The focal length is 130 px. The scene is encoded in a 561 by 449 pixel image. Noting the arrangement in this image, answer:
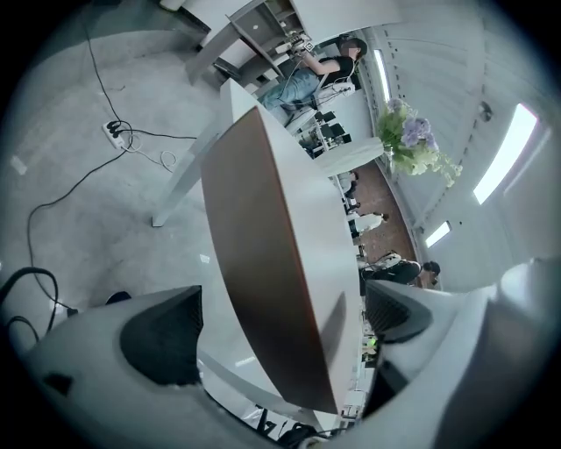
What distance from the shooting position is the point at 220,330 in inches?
26.04

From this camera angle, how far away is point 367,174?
4.43 m

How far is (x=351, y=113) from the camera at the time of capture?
3310mm

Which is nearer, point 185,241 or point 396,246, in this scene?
point 185,241

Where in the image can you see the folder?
(263, 263)

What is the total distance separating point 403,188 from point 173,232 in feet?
17.86

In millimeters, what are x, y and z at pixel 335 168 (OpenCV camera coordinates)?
(139, -144, 326)

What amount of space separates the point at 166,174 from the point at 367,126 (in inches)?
224.03

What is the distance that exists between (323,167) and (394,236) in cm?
466.2

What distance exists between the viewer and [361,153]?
0.28 meters

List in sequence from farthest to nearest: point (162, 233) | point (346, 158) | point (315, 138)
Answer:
point (315, 138), point (162, 233), point (346, 158)

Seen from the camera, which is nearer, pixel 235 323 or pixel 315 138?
pixel 235 323

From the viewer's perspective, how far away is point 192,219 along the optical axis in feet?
2.51

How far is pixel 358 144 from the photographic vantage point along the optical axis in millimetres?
276

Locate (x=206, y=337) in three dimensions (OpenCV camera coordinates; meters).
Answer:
(-0.457, 0.683, 0.576)

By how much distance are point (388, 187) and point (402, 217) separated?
4.047 feet

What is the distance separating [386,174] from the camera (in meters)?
4.04

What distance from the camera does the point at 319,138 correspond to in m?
2.74
